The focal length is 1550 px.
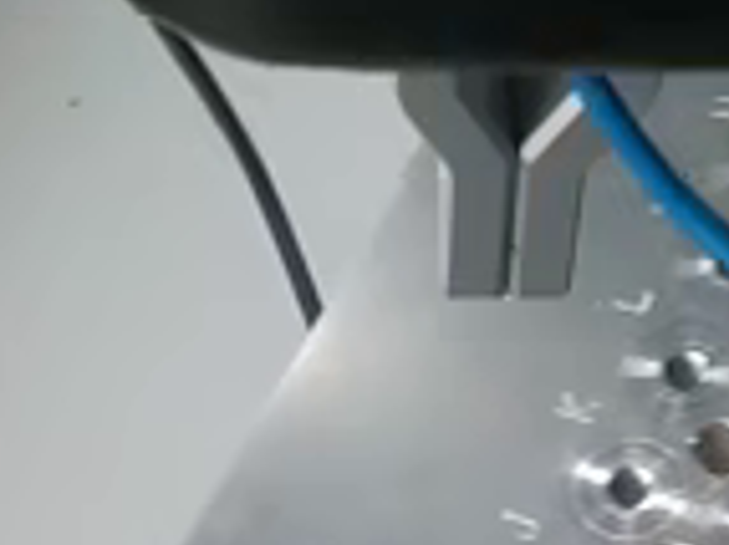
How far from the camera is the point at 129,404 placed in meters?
1.17

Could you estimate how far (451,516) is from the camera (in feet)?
0.74

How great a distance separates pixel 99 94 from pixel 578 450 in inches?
48.15

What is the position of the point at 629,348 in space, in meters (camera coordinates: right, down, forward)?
(0.040, 0.011, 0.231)

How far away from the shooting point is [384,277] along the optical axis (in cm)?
25.6

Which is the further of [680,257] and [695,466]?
[680,257]

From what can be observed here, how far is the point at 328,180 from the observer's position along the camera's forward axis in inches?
44.18

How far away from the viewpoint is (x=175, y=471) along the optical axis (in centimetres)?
111.7

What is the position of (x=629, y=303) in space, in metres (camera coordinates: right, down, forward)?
(0.040, 0.005, 0.236)

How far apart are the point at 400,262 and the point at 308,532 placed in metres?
0.05

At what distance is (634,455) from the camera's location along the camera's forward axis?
0.22 m

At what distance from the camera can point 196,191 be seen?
1.28 meters

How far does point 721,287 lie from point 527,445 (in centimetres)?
3.8

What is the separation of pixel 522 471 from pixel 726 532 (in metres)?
0.03

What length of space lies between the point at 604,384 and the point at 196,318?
3.223 feet

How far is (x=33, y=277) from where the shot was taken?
129.1cm

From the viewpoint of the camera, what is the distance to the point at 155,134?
1.34 m

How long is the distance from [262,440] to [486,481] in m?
0.04

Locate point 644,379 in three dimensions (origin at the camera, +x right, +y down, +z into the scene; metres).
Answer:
(0.041, 0.016, 0.227)
